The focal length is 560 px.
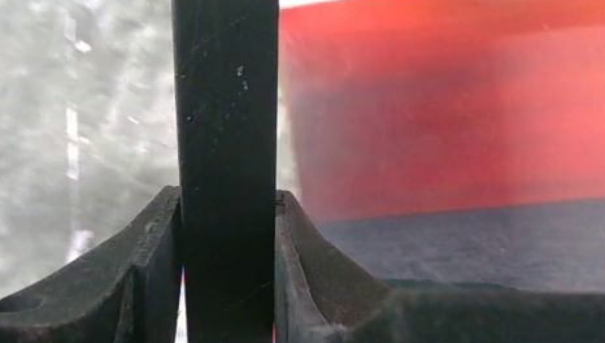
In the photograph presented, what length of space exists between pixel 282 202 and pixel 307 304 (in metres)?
0.056

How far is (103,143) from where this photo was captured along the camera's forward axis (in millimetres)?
355

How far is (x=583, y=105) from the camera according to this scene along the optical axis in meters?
0.322

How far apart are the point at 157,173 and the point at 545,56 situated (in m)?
0.239

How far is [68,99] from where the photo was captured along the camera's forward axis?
1.170 feet

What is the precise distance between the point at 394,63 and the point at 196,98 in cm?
23.4

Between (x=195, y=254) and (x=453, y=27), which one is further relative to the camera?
(x=453, y=27)

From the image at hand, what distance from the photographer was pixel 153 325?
3.84 inches

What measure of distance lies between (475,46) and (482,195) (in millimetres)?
85

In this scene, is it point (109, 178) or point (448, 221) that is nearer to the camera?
point (448, 221)

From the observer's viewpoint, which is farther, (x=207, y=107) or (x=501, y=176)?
(x=501, y=176)

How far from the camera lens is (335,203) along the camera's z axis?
1.116 feet

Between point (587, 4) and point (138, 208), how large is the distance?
0.950 feet

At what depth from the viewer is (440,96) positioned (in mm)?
330

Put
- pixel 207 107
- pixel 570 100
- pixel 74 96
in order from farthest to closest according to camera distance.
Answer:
pixel 74 96, pixel 570 100, pixel 207 107

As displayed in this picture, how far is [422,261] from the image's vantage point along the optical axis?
336 mm

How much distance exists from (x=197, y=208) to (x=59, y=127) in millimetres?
274

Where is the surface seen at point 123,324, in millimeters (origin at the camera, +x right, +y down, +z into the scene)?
(-25, 21, 77)

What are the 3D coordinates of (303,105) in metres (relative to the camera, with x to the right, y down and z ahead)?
(0.000, -0.040, 0.339)

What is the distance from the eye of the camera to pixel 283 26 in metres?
0.338

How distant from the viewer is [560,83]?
323mm

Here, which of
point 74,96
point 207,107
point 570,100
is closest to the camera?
point 207,107

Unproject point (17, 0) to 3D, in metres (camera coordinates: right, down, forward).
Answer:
(-0.193, -0.115, 0.357)
